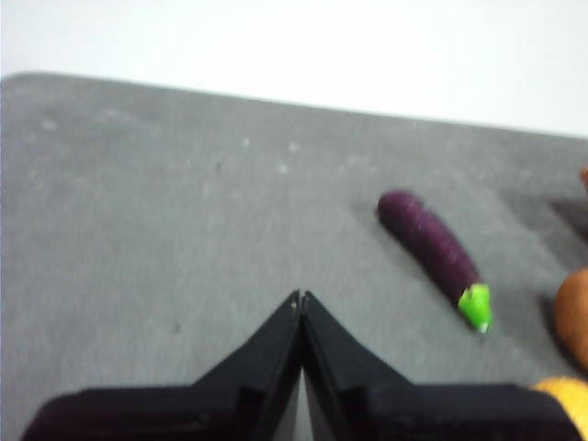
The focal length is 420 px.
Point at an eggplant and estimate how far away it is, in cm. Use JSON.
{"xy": [436, 256], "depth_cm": 35.7}
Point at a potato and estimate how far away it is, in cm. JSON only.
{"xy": [574, 317], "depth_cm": 30.1}
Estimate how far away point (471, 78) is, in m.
0.74
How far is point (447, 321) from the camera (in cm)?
32.3
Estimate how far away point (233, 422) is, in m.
0.05
